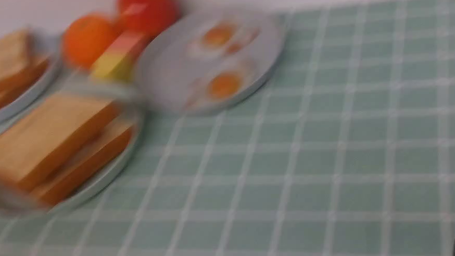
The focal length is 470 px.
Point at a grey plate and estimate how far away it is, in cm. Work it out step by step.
Location: (175, 66)
Edges: (146, 100), (275, 20)
Span in pixels = sqrt((275 - 146)**2 + (100 - 20)**2) = 152 px
Real span ~ 19.1 cm
Distance = focal length * real span / span in pixels = 470 * 19.1 / 152 = 59.1 cm
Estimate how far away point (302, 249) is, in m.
0.406
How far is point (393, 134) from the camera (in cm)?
46.6
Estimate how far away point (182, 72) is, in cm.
59.2
